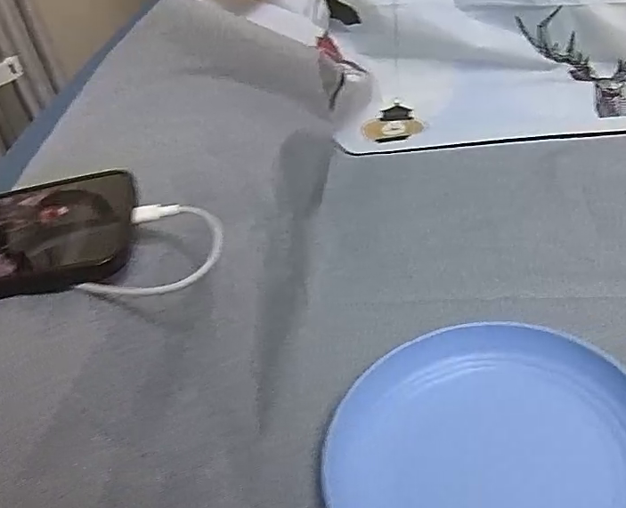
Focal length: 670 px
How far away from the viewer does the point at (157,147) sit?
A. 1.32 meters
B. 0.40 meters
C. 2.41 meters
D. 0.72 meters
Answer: B
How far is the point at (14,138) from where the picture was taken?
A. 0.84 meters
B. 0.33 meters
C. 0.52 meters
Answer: A
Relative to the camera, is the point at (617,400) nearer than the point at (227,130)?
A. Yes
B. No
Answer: A
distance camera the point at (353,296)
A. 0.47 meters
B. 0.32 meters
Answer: A
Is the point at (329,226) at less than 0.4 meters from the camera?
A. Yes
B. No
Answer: B
